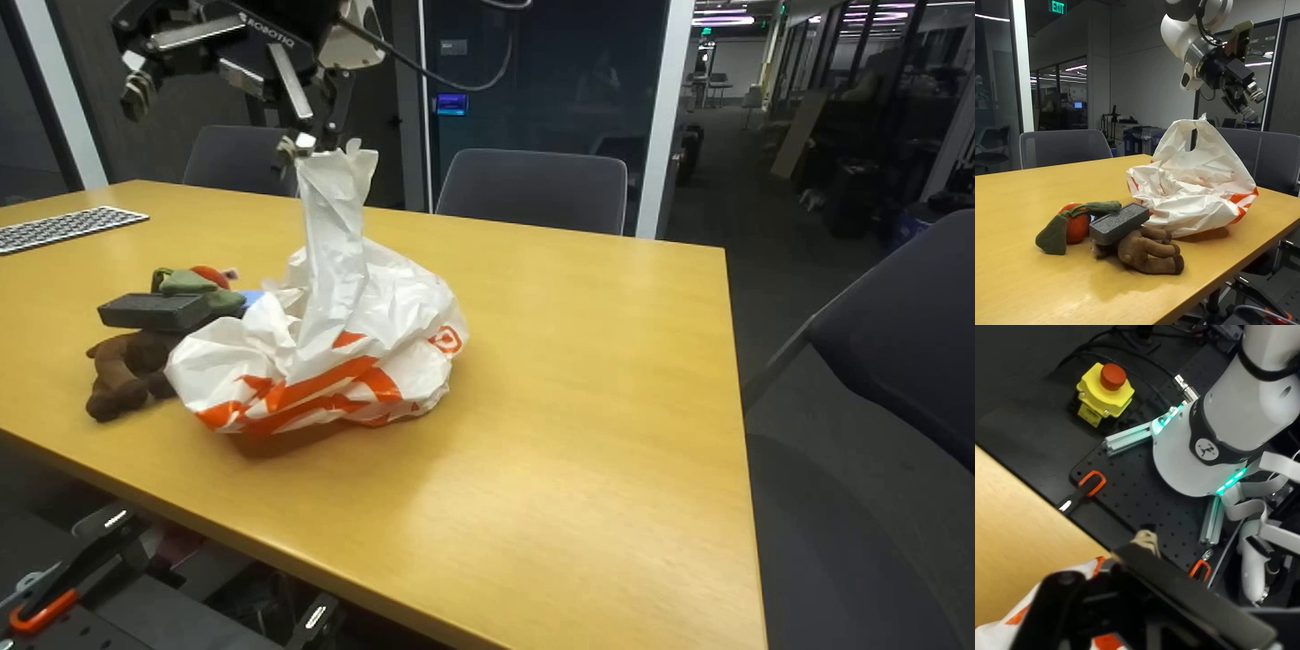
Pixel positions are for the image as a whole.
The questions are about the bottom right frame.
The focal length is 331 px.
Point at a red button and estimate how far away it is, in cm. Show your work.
Position in the image: (1113, 376)
Edges: (1106, 389), (1118, 365)
Apparent span = sqrt((1118 - 1106)**2 + (389 - 365)**2) = 27 px
True span ~ 4.2 cm
Depth = focal length * true span / apparent span = 331 * 4.2 / 27 = 51.5 cm
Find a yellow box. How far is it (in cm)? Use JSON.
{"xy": [1104, 397], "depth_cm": 50.6}
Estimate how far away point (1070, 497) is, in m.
0.483
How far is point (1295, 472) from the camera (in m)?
0.456
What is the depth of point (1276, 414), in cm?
39.6
